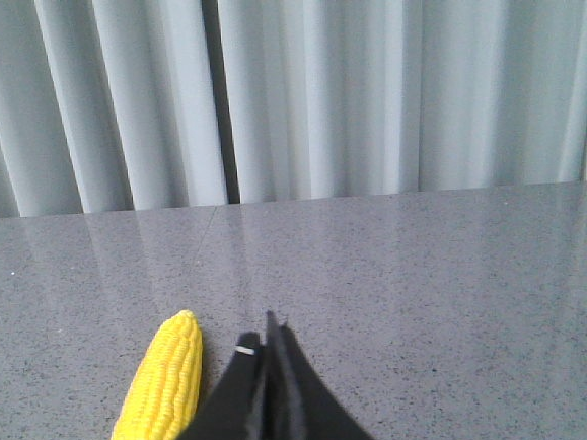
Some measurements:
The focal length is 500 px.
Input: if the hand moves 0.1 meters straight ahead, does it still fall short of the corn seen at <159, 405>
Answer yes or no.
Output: yes
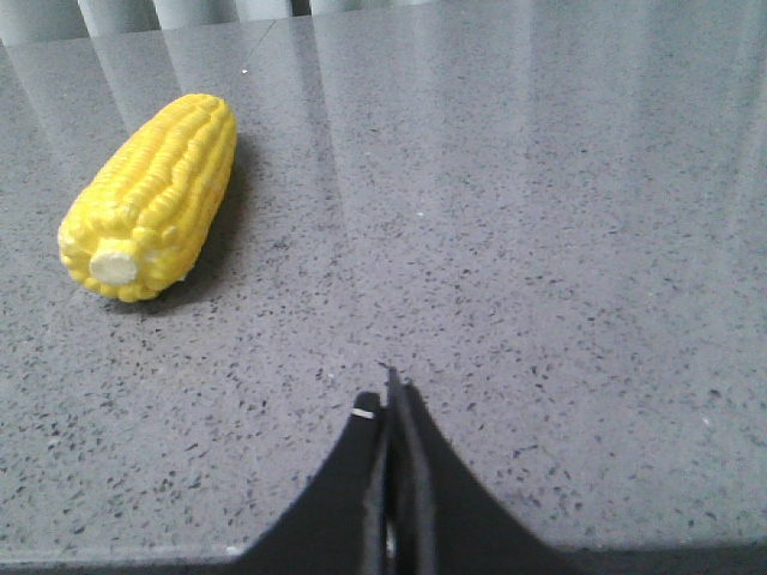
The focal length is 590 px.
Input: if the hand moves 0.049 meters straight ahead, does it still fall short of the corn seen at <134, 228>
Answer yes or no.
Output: yes
